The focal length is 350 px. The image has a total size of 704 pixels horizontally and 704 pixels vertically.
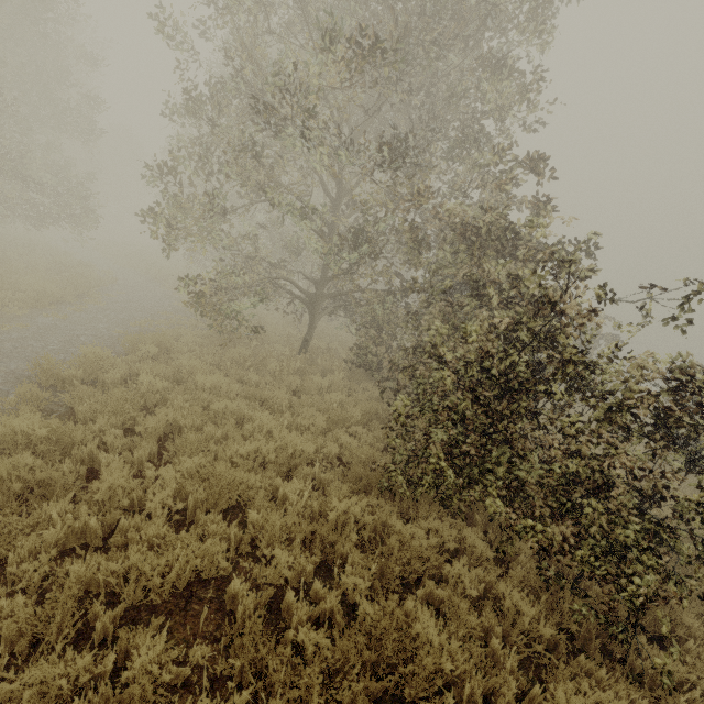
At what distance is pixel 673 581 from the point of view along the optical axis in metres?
3.54

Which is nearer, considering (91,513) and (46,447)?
(91,513)

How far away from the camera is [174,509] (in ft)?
14.3

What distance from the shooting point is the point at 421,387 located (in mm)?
5242

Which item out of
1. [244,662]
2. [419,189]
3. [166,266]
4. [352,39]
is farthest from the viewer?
[166,266]

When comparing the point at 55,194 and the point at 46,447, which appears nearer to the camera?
the point at 46,447

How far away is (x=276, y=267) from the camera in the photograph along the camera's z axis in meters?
13.0

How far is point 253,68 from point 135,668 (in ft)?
32.4

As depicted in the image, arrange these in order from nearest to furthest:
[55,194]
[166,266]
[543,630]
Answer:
[543,630]
[55,194]
[166,266]

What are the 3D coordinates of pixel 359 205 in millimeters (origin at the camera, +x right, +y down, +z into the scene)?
(223, -4576, 10969)

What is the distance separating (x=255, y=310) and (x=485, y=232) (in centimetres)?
1314

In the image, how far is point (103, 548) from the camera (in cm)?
397

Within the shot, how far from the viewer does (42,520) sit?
3846mm

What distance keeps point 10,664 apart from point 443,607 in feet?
13.5

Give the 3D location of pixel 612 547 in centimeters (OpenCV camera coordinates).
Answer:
(302, 226, 408)

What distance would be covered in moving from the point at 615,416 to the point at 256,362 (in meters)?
8.89

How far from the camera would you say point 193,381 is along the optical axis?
810 centimetres

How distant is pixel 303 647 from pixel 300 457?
3.29 m

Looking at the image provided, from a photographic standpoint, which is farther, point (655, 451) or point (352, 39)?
point (352, 39)

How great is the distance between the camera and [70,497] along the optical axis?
417cm

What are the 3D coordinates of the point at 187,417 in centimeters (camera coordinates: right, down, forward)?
(-292, 116, 625)

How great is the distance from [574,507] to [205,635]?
408 centimetres

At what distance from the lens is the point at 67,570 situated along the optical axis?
3598 mm
